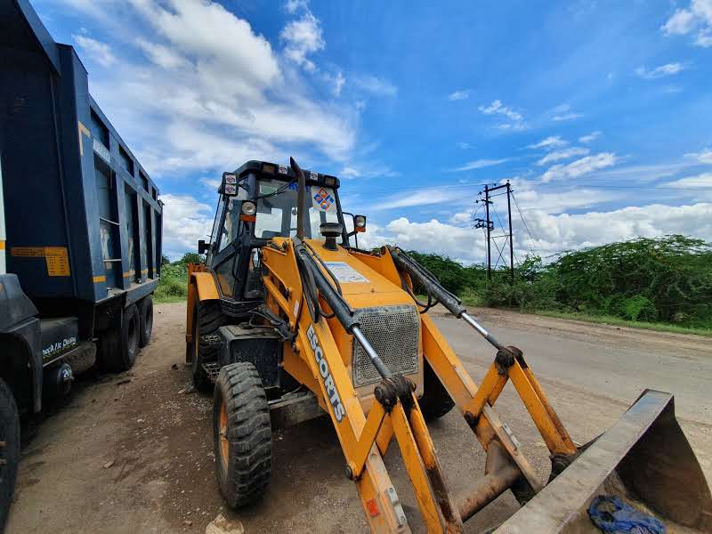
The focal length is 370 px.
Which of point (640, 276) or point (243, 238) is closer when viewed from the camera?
point (243, 238)

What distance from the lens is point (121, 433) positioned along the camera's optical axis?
3570 mm

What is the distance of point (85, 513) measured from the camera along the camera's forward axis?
8.05 ft

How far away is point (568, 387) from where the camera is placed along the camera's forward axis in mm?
4836

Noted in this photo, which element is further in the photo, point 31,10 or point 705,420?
point 705,420

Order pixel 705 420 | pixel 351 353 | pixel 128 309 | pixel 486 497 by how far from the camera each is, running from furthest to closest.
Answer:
pixel 128 309
pixel 705 420
pixel 351 353
pixel 486 497

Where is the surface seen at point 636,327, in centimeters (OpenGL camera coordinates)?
(726, -155, -959)

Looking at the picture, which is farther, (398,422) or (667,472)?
(667,472)

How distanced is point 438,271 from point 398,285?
17337 millimetres

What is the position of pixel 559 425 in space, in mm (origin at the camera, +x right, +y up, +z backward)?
(1201, -938, -2189)

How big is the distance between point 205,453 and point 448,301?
246 cm

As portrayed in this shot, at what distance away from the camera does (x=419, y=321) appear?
308 cm

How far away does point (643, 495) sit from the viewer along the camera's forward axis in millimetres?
2145

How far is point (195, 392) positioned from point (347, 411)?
10.6 feet

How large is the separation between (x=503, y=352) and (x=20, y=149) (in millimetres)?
4067

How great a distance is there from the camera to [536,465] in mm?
3018

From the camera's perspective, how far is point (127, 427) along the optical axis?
3.70 metres

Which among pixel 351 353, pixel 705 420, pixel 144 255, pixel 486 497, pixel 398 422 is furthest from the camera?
pixel 144 255

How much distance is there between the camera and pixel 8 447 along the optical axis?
2250 mm

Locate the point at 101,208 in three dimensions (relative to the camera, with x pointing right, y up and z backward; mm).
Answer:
(-2829, 647, -4113)

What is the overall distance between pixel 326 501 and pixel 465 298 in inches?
546

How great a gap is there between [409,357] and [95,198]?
3297 millimetres

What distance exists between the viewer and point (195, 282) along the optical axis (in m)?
5.10
